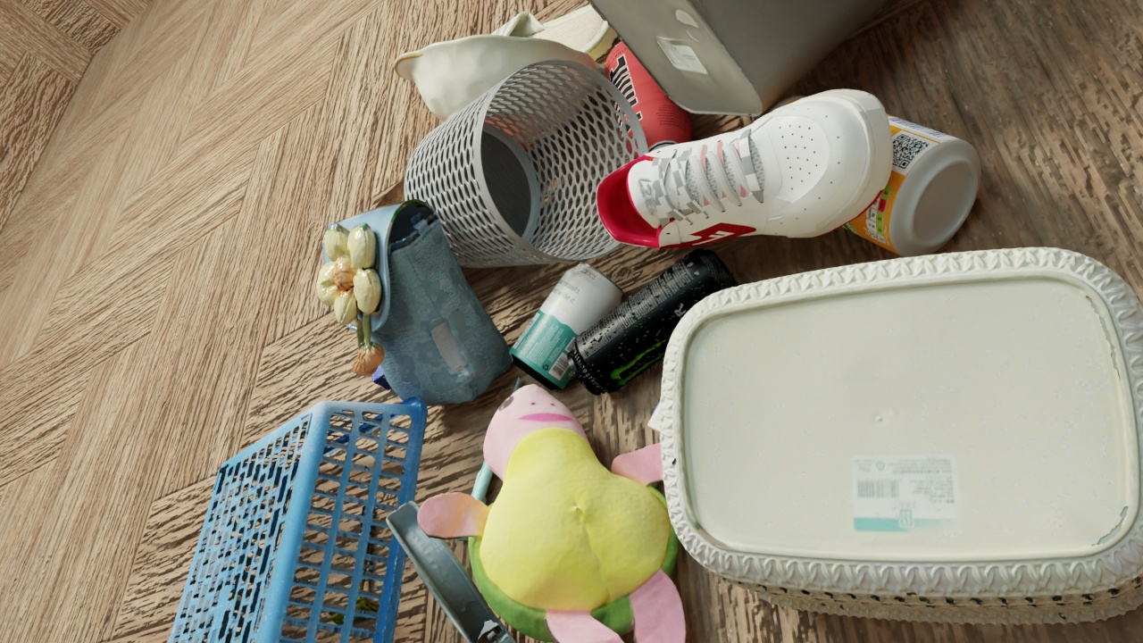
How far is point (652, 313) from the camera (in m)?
0.60
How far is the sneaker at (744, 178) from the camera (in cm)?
55.6
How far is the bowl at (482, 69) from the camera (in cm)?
82.0
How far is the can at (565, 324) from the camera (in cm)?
68.0
